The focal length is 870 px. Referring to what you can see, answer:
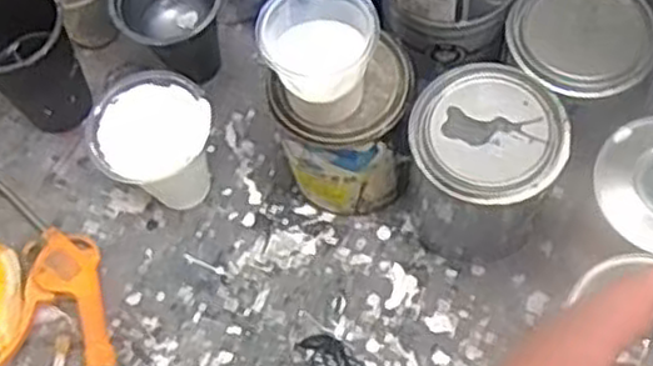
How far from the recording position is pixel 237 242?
0.73 metres

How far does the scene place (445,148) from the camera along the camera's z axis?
0.59 meters

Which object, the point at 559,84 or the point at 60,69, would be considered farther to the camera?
the point at 60,69

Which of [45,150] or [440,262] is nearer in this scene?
[440,262]

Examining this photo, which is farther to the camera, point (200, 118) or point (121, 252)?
point (121, 252)

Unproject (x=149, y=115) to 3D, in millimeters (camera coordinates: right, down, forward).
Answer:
(-135, -51, 659)

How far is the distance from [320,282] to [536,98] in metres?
0.23

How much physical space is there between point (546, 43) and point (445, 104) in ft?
0.32

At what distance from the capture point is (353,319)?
0.69 metres

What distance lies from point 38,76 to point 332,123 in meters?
0.27

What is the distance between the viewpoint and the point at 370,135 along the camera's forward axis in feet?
2.01

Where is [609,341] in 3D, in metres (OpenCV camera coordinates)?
(0.098, 0.055, 0.301)

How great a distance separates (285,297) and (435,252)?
12.7 cm

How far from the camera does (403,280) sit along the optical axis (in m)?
0.70

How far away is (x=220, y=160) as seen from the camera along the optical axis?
2.497ft

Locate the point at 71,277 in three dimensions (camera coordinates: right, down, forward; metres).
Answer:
(-0.206, 0.077, 0.708)

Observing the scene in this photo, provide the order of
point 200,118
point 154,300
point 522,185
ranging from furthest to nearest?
point 154,300
point 200,118
point 522,185

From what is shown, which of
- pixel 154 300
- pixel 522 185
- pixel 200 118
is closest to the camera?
pixel 522 185

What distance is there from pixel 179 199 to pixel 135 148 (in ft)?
0.34

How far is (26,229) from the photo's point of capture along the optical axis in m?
0.77

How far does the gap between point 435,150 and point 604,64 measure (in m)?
0.15

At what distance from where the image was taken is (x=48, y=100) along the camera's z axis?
2.423ft

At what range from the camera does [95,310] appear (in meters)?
0.71
